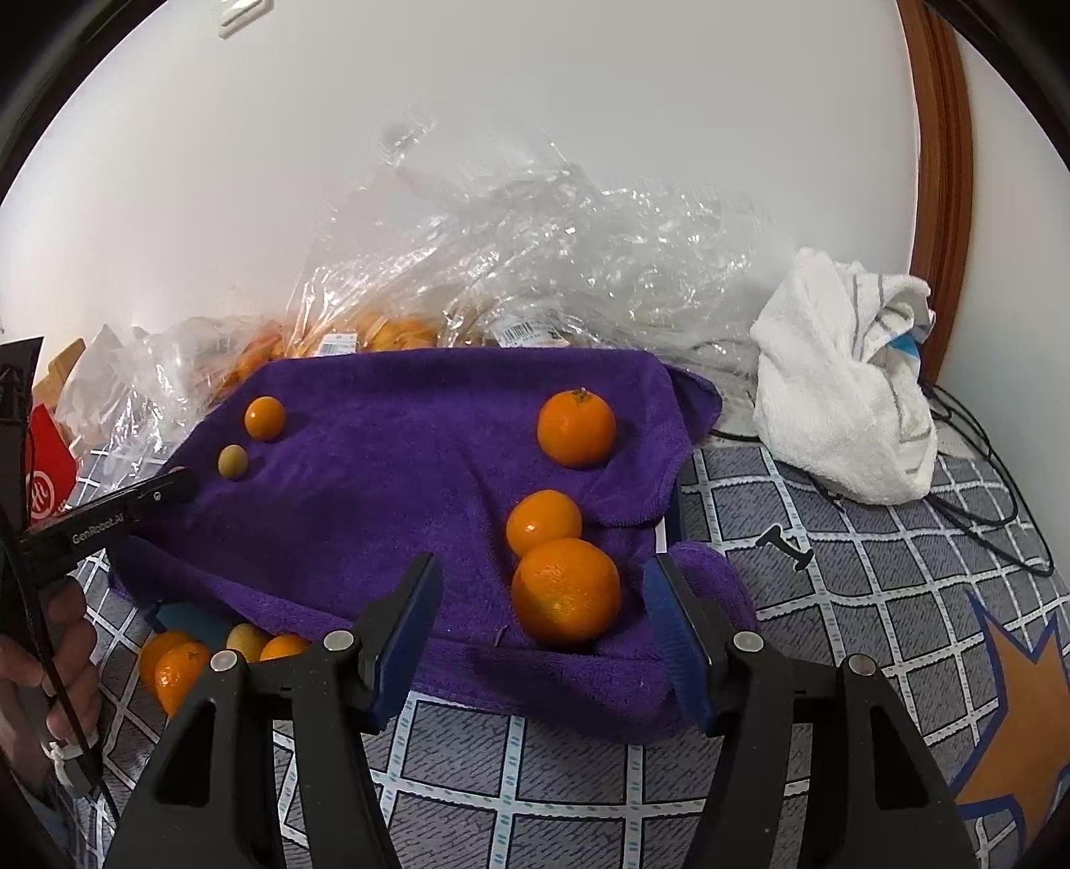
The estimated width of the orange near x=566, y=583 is 39 millimetres.
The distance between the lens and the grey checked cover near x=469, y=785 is 108 millimetres.
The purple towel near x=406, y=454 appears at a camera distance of 245 millimetres.
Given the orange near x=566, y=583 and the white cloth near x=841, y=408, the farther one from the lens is the white cloth.
